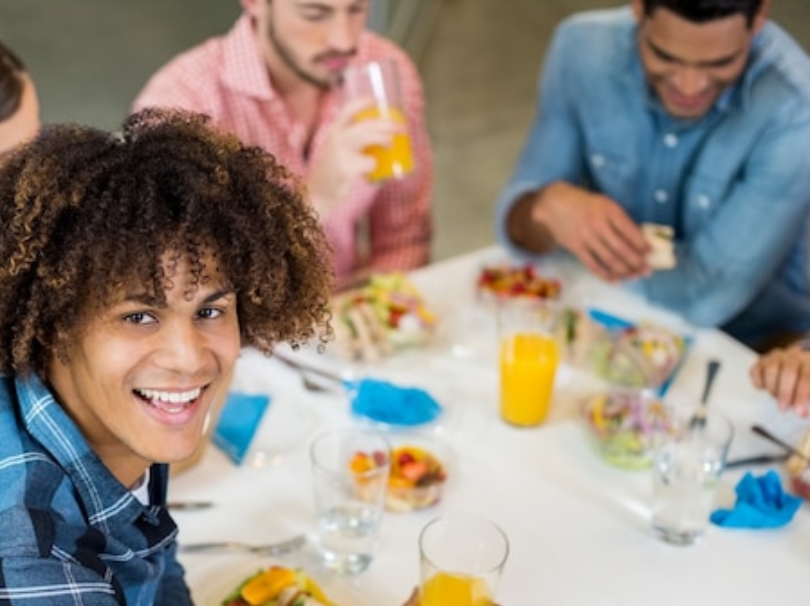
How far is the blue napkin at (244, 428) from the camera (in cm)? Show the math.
Endpoints: (263, 394), (233, 463)
Actual size ~ 10.7 cm
Size in the image = sqrt((263 - 233)**2 + (463 - 394)**2) = 75 px
Focal length ~ 1250 px
Depth = focal length * actual size / size in the image = 1250 * 10.7 / 75 = 178.3 cm
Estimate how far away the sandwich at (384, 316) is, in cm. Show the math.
Endpoints: (333, 320), (436, 319)
Actual size ~ 16.2 cm
Size in the image = sqrt((436 - 333)**2 + (320 - 319)**2) = 103 px
Depth = focal length * actual size / size in the image = 1250 * 16.2 / 103 = 196.6 cm
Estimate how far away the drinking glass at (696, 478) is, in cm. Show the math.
Endpoints: (711, 411), (676, 544)
Actual size ~ 17.8 cm
Size in the image = sqrt((711 - 676)**2 + (544 - 411)**2) = 138 px
Depth = focal length * actual size / size in the image = 1250 * 17.8 / 138 = 161.2 cm
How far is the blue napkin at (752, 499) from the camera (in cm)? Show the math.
Endpoints: (711, 513), (796, 512)
Actual size ~ 11.0 cm
Size in the image = sqrt((796 - 711)**2 + (513 - 512)**2) = 85 px
Depth = focal length * actual size / size in the image = 1250 * 11.0 / 85 = 161.8 cm
